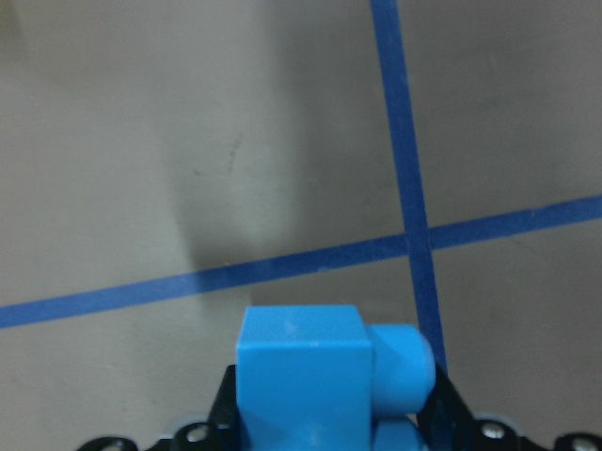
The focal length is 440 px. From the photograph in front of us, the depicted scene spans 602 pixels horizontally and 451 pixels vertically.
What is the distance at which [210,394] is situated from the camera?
209 millimetres

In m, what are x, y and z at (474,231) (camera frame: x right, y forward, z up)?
(0.072, 0.191, -0.003)

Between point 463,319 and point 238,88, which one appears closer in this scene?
point 238,88

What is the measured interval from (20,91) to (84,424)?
0.156m

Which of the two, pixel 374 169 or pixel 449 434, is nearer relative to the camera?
pixel 449 434

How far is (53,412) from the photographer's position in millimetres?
211

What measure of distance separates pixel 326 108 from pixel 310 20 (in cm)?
3.4

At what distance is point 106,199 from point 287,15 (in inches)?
4.25

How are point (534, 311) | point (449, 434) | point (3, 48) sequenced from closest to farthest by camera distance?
point (449, 434), point (3, 48), point (534, 311)

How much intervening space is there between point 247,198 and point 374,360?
0.093 metres

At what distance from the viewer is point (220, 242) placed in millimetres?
193

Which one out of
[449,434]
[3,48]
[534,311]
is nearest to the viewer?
[449,434]

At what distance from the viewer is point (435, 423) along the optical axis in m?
0.126

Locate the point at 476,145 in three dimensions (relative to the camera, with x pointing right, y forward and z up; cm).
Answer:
(7.0, 18.4, 3.3)

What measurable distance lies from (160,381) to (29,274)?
7.7 centimetres

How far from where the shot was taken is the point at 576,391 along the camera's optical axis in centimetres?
20.8

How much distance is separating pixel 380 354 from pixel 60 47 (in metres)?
0.170

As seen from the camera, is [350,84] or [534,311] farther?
[534,311]

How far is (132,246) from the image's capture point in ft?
0.637

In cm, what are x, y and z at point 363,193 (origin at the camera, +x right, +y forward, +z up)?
(2.3, 18.8, 1.4)

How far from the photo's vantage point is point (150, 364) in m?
0.205

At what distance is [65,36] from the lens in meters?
0.176

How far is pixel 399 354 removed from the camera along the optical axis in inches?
5.28
